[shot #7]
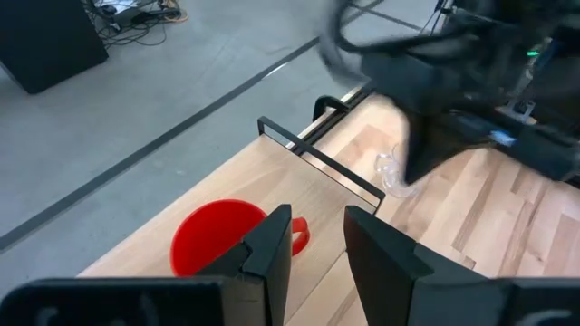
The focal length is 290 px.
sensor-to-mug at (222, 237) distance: 284 mm
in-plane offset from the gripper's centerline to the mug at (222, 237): Left 79 mm and down 107 mm
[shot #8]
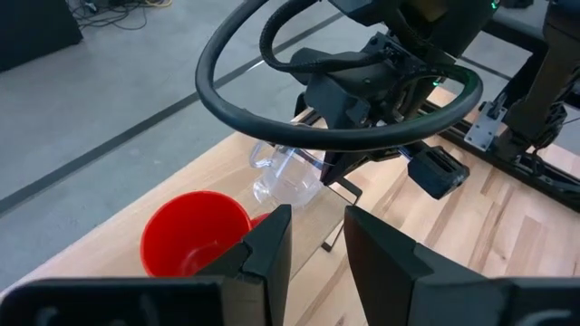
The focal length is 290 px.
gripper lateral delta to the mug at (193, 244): Left 107 mm
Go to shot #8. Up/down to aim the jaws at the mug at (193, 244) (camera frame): Down
